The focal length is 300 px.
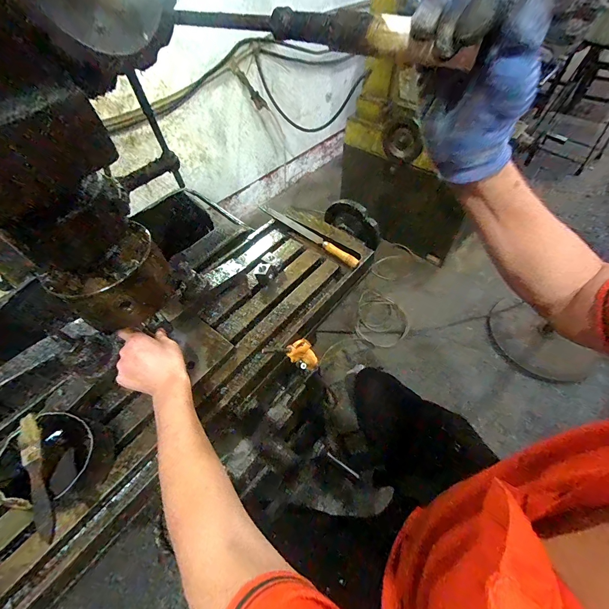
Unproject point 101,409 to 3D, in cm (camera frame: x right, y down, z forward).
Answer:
(-29.6, 15.2, 43.8)

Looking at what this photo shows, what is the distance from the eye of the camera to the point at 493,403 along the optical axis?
50.58 inches

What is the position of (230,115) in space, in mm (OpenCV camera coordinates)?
(-394, -1009, 1611)

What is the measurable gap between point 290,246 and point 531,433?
1.249 meters

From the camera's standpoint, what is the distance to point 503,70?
19.0cm

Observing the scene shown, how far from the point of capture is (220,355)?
47.1cm

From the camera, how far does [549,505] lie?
0.670 ft

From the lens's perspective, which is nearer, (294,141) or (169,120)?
(169,120)

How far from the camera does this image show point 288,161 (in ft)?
6.904

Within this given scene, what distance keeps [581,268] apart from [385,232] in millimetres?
1599

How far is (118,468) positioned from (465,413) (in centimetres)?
128.3

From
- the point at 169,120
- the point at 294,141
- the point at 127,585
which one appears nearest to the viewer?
the point at 127,585

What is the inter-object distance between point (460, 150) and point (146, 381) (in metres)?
0.431

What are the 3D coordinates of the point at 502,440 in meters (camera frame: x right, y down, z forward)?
(0.778, 0.535, 1.182)

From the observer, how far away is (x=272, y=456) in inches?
22.32

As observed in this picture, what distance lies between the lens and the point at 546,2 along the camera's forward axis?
16.4 cm

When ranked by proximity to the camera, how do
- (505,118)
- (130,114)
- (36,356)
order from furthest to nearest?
(130,114)
(36,356)
(505,118)

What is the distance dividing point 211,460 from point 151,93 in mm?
1599

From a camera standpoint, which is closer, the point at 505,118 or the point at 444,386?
the point at 505,118

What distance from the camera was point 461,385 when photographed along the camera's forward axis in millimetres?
1339

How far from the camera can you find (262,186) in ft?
6.814

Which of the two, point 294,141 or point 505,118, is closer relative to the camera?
point 505,118

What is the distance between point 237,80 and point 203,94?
19.5cm
